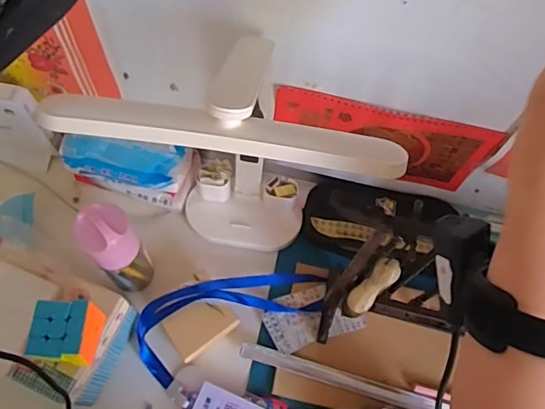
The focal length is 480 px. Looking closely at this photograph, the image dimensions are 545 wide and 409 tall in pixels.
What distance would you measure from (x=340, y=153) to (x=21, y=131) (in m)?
0.512

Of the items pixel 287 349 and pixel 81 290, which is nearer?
pixel 81 290

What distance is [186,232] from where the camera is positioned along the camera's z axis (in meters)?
0.703

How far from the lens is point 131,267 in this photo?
602 mm

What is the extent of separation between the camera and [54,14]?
0.220m

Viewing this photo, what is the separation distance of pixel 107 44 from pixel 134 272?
0.921ft

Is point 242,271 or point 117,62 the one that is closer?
point 117,62

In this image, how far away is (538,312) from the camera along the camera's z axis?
0.836 ft

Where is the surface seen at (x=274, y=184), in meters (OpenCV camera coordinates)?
(0.002, -0.030, 0.674)

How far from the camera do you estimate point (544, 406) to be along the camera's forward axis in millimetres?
263

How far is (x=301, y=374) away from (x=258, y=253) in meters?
0.168

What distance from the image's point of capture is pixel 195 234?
703 mm

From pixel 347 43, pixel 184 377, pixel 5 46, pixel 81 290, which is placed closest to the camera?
pixel 5 46

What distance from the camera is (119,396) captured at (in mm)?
626

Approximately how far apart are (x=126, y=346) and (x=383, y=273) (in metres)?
0.376

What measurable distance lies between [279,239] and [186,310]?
0.537 ft

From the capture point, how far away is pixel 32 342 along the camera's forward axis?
1.598 ft

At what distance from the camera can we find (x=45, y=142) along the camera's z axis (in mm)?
695

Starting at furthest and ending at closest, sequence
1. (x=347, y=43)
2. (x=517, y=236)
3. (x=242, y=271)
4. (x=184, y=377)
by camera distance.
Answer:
(x=242, y=271)
(x=184, y=377)
(x=347, y=43)
(x=517, y=236)

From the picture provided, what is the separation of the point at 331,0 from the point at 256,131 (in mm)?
176

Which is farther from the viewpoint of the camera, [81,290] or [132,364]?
[132,364]

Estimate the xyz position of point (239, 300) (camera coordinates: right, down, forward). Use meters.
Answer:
(-0.043, 0.125, 0.649)

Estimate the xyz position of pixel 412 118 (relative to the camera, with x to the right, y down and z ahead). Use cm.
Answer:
(16.5, -10.3, 56.2)
